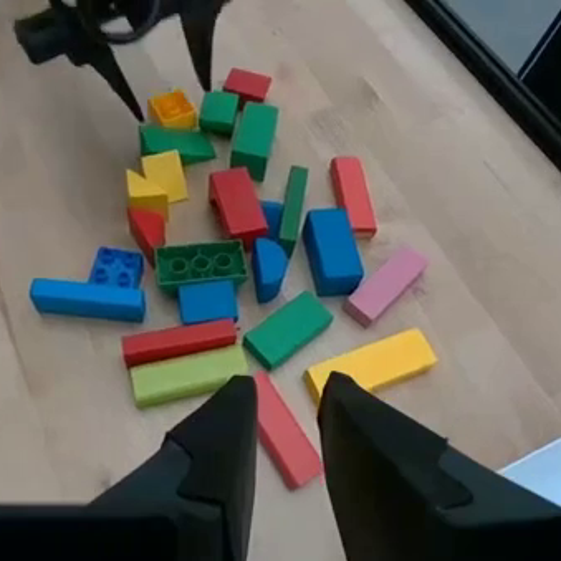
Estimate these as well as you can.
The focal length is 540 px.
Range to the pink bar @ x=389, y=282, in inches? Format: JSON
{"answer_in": 15.8}
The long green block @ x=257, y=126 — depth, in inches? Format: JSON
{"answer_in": 17.5}
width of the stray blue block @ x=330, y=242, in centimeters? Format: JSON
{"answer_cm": 3.6}
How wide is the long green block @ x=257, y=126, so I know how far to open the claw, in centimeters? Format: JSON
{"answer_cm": 3.2}
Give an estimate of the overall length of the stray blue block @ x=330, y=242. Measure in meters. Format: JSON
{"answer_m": 0.066}
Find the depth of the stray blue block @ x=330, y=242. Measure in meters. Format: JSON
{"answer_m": 0.394}
